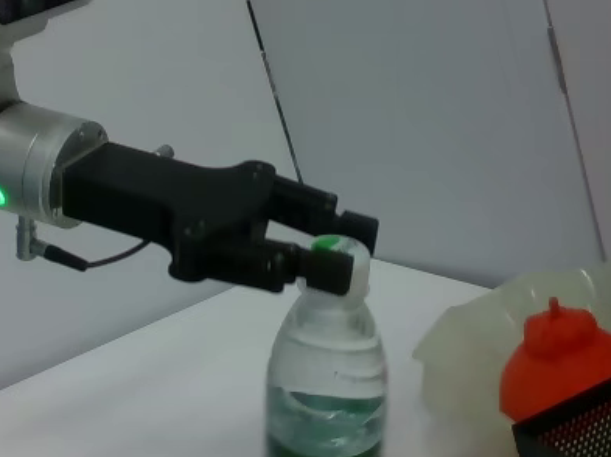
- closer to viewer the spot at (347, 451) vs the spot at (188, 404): spot at (347, 451)
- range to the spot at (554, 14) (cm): 65.6
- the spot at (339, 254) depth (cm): 44.5
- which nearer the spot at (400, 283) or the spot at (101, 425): spot at (101, 425)
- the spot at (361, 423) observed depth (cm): 47.3
